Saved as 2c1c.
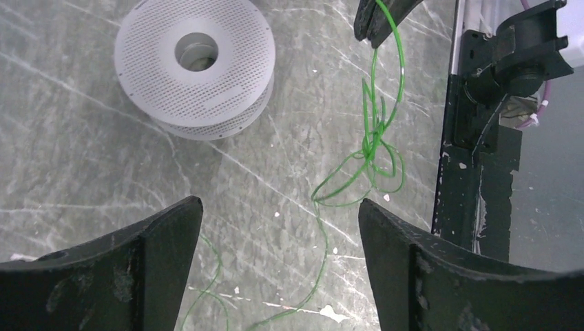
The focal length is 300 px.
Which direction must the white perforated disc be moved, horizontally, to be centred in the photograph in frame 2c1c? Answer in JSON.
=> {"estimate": "right"}
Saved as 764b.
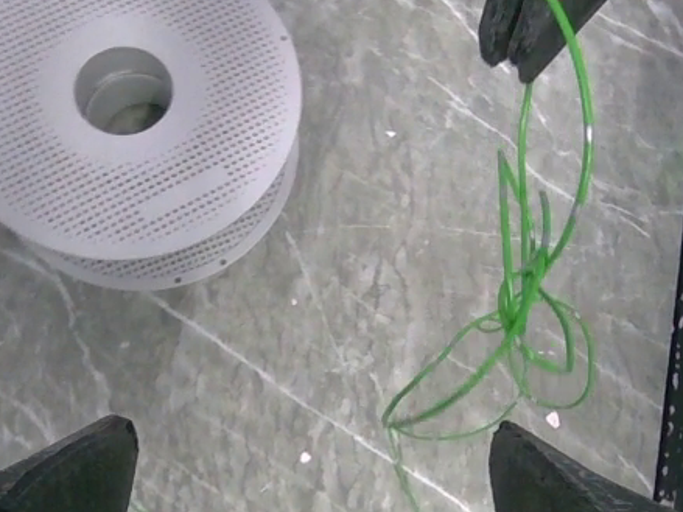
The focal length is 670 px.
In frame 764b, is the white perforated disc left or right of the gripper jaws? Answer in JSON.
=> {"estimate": "left"}
